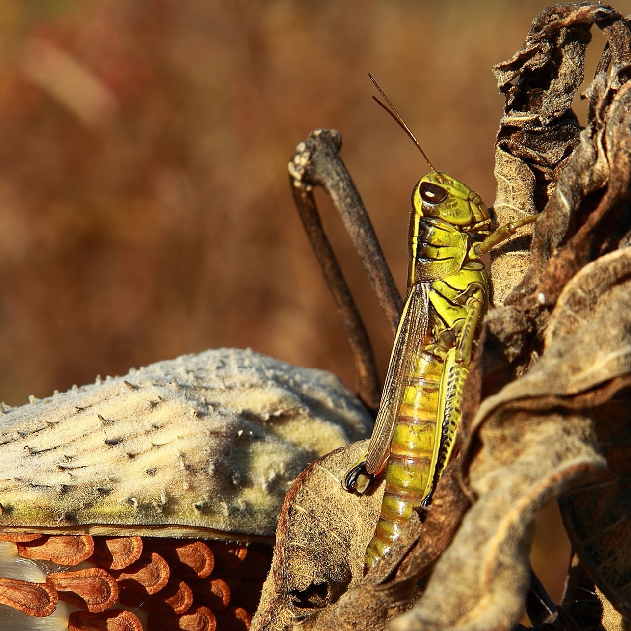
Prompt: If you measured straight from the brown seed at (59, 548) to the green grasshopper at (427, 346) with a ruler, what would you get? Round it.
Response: Estimated: 0.04 metres.

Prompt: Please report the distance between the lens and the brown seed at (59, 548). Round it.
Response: 0.09 metres from the camera.

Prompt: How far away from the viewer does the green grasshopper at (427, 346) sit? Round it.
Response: It's roughly 0.10 metres from the lens.

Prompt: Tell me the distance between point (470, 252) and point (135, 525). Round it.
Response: approx 0.04 metres

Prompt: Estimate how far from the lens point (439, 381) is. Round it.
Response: About 0.10 metres from the camera.

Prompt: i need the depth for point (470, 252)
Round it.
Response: 0.10 metres, roughly.

